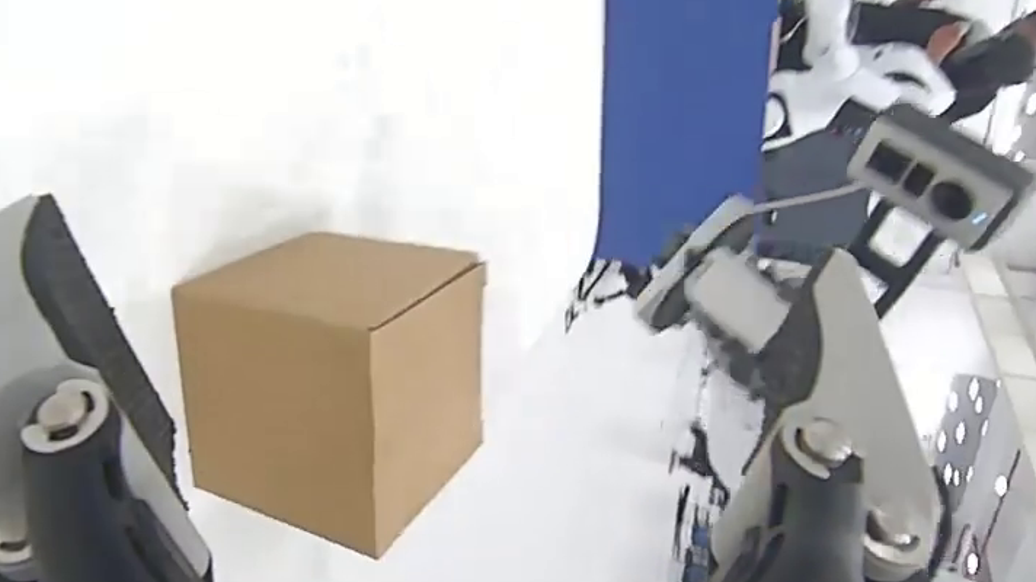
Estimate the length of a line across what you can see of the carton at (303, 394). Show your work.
Physical size ≈ 11.1 cm
Edge pixels: (182, 391), (482, 399)
Size in pixels = √((482 - 182)² + (399 - 391)²) = 300 px
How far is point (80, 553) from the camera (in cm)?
6.8
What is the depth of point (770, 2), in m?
1.074
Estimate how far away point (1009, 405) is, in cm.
587.3
